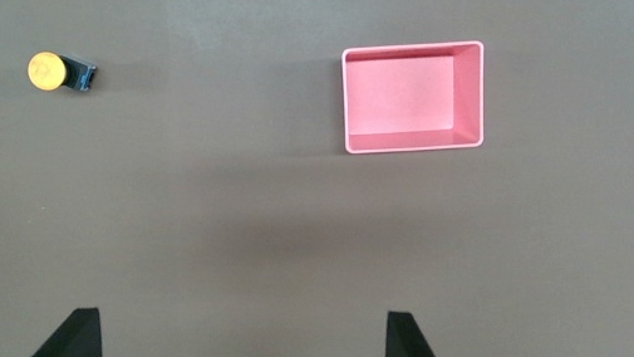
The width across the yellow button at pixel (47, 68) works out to 4 cm.
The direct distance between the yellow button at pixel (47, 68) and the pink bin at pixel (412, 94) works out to 40 cm.
